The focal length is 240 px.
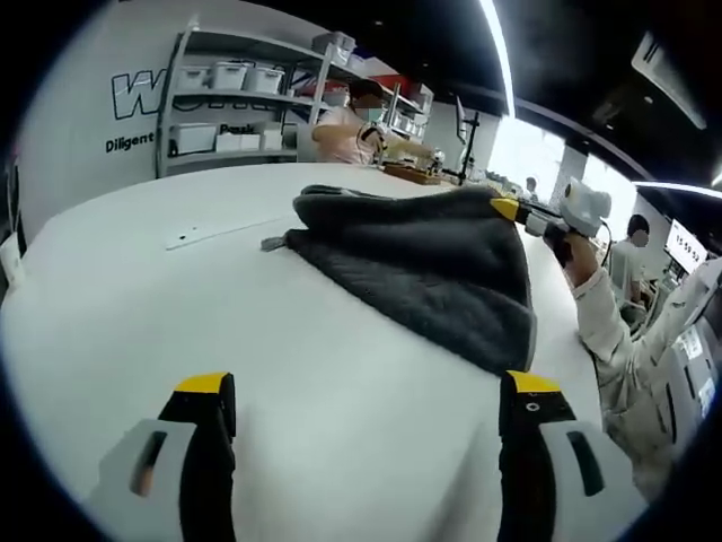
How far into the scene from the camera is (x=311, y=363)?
6.60 inches

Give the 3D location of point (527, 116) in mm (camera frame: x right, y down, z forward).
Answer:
(3737, -3547, 3628)

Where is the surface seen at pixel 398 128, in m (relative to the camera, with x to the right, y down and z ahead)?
(0.589, -2.489, 3.582)

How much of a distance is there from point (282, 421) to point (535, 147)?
615.1 cm

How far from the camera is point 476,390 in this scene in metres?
0.168

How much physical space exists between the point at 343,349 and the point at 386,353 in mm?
36

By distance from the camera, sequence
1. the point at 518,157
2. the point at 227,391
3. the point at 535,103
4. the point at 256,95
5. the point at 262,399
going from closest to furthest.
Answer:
the point at 227,391 < the point at 262,399 < the point at 256,95 < the point at 535,103 < the point at 518,157

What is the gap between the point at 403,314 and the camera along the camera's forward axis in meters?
0.230

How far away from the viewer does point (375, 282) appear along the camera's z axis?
259mm

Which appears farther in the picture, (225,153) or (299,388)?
(225,153)

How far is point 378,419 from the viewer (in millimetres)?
138

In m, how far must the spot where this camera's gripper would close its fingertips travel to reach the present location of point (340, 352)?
0.062

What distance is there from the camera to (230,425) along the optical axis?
0.072 metres

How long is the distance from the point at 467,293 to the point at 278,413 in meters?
0.233

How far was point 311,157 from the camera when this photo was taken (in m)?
1.443

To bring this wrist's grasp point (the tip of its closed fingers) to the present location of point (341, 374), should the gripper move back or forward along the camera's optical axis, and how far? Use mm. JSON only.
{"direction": "forward", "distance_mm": 40}

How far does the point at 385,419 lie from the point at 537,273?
500 mm

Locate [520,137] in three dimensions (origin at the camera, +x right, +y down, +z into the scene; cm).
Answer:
(357.8, -307.7, 394.6)

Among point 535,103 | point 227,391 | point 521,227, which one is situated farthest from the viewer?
point 535,103

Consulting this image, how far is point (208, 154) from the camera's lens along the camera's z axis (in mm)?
1515

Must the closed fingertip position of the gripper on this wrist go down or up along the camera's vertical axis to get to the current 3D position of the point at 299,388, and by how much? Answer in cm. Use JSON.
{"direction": "down", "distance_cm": 3.1}

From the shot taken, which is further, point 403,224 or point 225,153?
point 225,153

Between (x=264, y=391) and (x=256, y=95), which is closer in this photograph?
(x=264, y=391)

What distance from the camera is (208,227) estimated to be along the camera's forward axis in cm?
31.4

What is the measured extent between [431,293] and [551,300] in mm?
290

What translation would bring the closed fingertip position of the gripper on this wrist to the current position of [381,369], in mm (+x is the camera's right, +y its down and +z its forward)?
(16, 27, 51)

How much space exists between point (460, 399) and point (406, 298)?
0.377 feet
